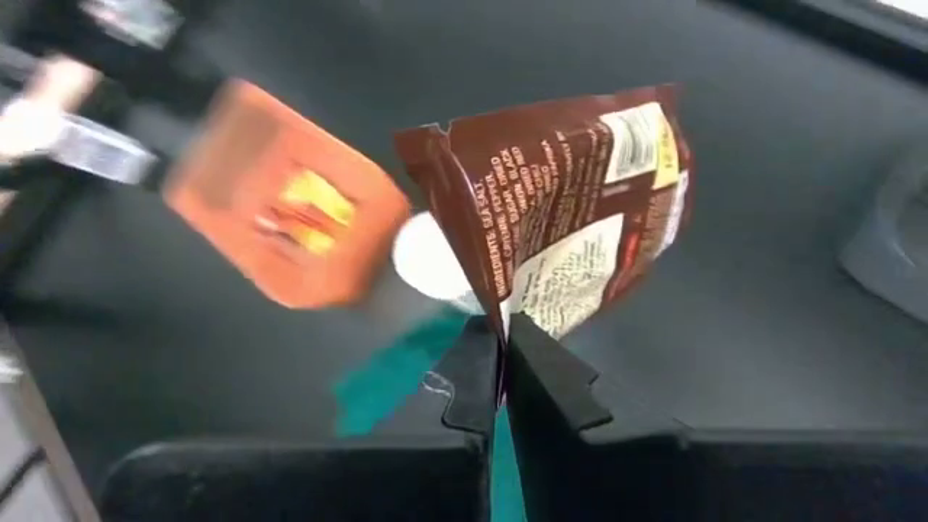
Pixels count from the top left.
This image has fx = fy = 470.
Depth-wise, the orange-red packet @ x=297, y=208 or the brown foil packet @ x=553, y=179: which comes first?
the brown foil packet

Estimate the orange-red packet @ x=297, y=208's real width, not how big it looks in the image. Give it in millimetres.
~199 millimetres

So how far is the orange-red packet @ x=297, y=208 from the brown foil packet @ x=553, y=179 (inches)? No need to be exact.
~13 inches

